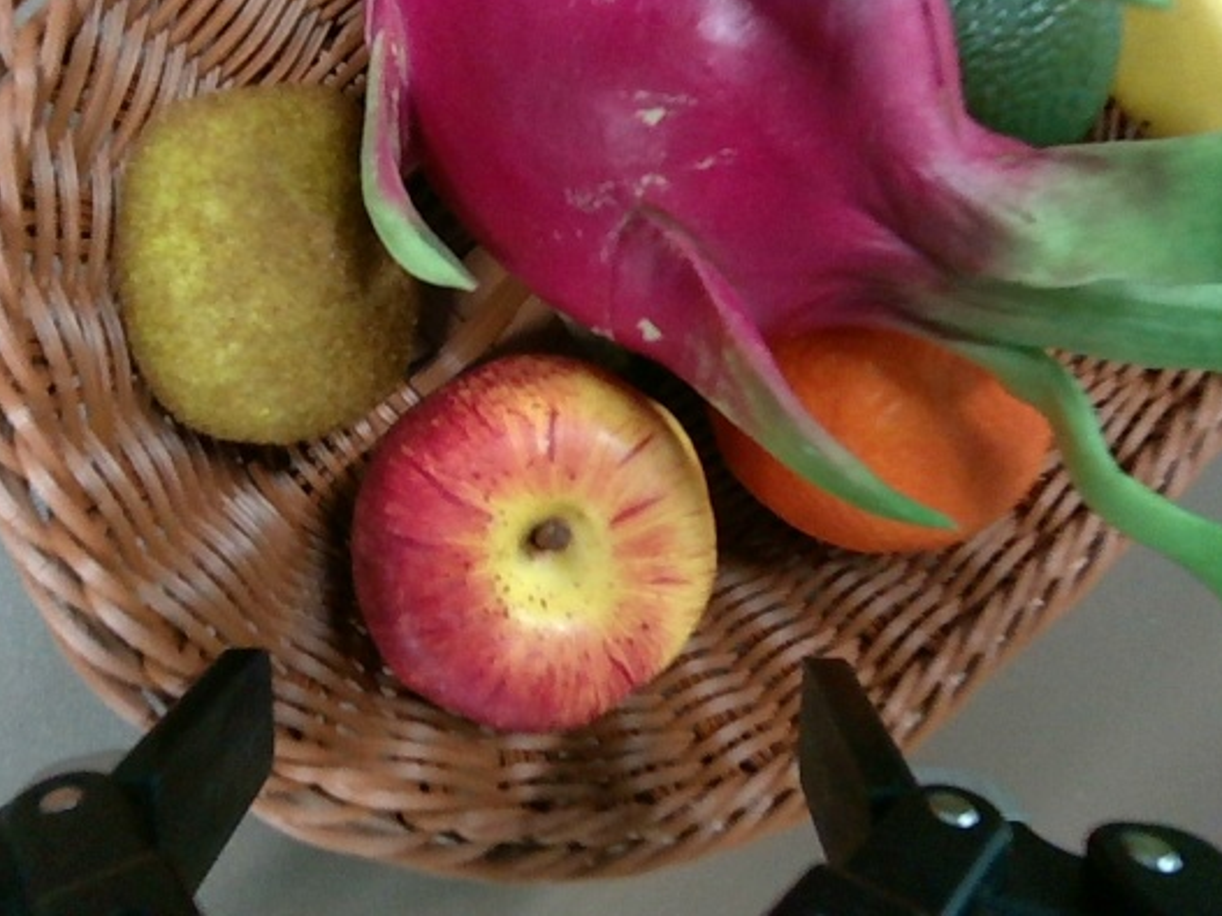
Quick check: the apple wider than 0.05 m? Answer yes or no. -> yes
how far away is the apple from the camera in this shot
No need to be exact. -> 0.16 m
